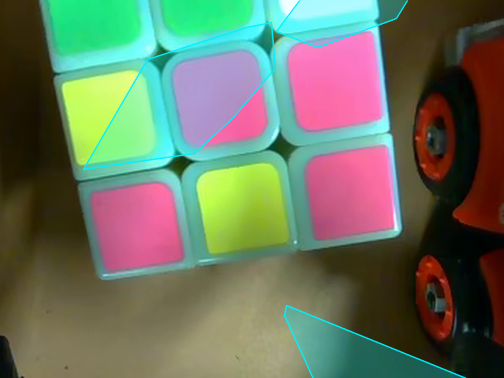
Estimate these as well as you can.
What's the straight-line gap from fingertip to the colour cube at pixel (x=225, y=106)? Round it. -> Estimated at 0.05 m.
